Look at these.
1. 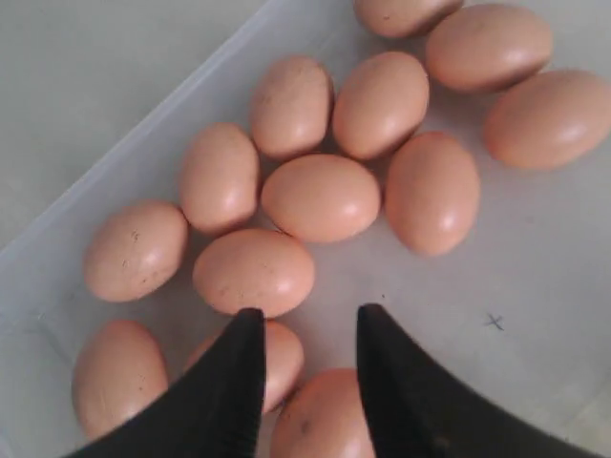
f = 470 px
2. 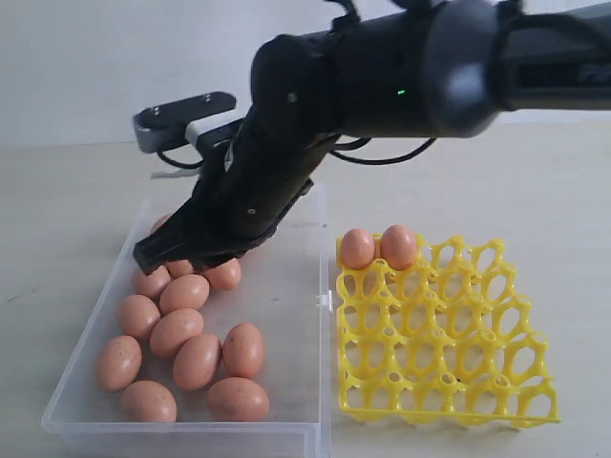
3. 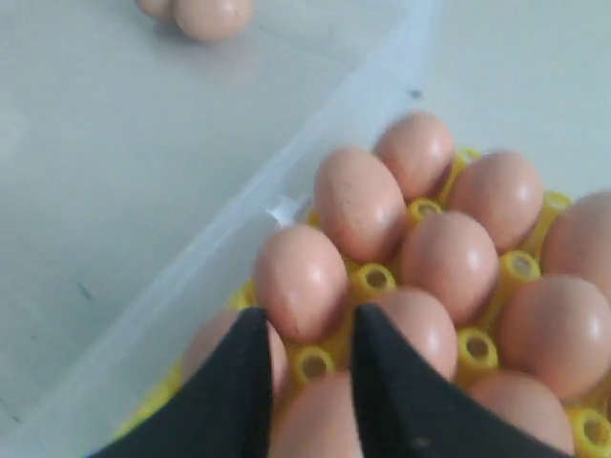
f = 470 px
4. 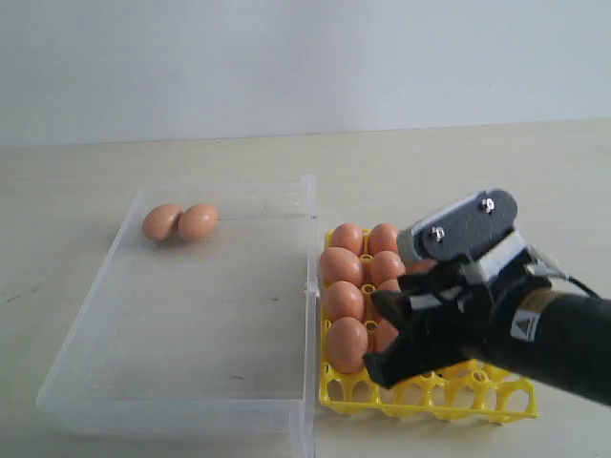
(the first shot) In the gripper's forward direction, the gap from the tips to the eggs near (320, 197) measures 10.0 centimetres.
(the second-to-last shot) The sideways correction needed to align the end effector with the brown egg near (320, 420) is 0.4 centimetres to the right.
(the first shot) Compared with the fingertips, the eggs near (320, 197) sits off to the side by 0.7 centimetres to the right.
